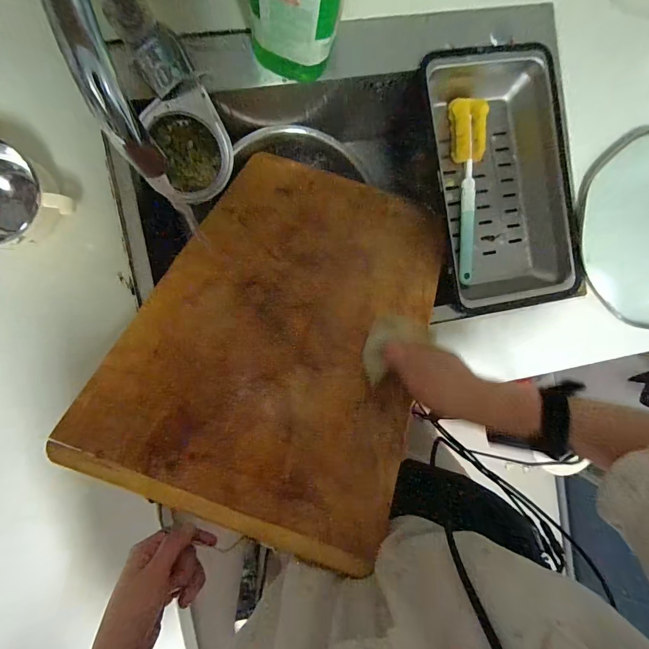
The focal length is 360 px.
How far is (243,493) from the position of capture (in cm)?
37.7

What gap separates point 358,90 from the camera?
58.2 cm

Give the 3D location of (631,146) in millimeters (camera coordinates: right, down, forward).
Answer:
(482, -279, 560)

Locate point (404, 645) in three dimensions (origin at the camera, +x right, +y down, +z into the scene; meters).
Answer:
(0.054, 0.217, 0.241)

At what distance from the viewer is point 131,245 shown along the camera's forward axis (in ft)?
1.589

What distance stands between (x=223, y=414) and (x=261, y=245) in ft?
0.825

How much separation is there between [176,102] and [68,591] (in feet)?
3.265

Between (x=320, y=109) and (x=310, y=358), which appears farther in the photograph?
(x=320, y=109)

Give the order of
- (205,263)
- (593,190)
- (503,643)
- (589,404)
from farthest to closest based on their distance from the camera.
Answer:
(593,190), (205,263), (589,404), (503,643)

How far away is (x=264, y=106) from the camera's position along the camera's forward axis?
1.985ft

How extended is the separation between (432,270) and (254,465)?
14.79 inches

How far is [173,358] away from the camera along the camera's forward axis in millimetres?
432

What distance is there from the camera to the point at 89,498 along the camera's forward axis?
0.815 m

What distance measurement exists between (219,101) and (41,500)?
0.856 meters

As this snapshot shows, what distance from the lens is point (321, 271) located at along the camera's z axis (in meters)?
0.533

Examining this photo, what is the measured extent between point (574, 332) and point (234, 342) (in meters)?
0.593

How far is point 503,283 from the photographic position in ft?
2.015

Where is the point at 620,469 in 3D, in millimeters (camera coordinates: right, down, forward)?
(218, 107, 264)

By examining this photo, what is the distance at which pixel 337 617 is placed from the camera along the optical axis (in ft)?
0.961

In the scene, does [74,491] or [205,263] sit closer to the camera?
[205,263]

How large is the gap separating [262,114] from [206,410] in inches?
19.72

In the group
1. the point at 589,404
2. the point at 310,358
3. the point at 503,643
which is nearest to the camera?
the point at 503,643

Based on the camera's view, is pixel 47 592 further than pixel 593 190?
Yes
